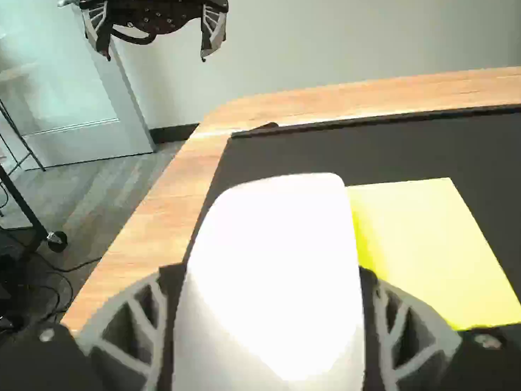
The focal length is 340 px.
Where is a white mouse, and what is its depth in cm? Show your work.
Pixel: (275, 302)
Edges: (177, 311), (362, 311)
Size in the image = 362 - 177 = 185 px
True size ≈ 5.2 cm
Depth = focal length × true size / size in the image = 340 × 5.2 / 185 = 9.6 cm
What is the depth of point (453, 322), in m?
0.100
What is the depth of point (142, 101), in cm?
212.3
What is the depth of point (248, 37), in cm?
181.6
